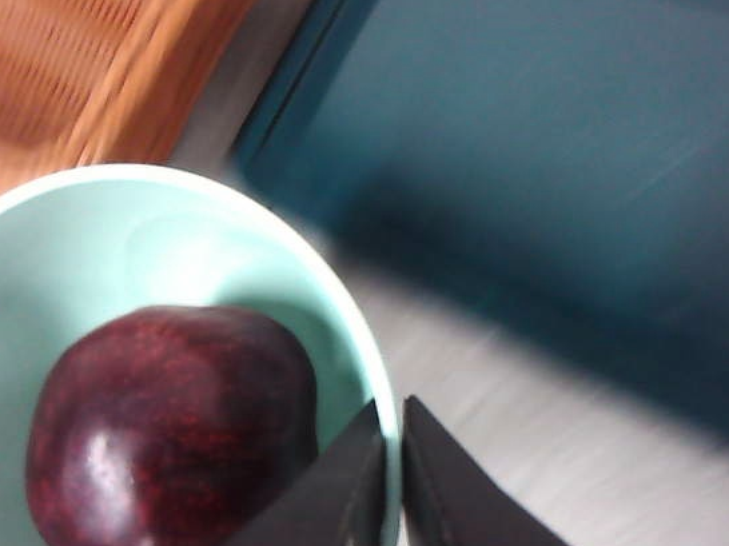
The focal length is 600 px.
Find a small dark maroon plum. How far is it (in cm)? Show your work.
Pixel: (174, 418)
Edges: (30, 443), (315, 443)
Apparent span = 315 - 30 = 285 px
Physical span ≈ 5.8 cm
Distance from the camera = focal length × physical span / apparent span = 600 × 5.8 / 285 = 12.2 cm
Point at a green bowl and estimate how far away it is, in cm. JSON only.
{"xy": [79, 247], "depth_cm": 14.8}
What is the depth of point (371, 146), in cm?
24.7
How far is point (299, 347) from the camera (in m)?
0.149
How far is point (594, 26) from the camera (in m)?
0.234
